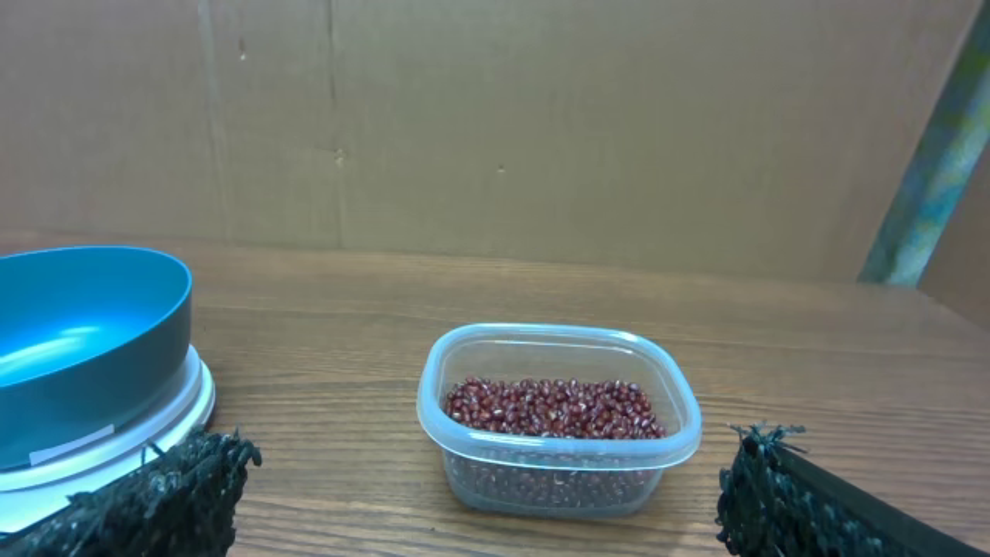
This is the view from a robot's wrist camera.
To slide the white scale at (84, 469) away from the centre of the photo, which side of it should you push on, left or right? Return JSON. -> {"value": "right"}
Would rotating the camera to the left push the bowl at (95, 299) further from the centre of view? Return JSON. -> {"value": "no"}
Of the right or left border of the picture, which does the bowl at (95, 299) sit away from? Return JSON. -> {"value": "right"}
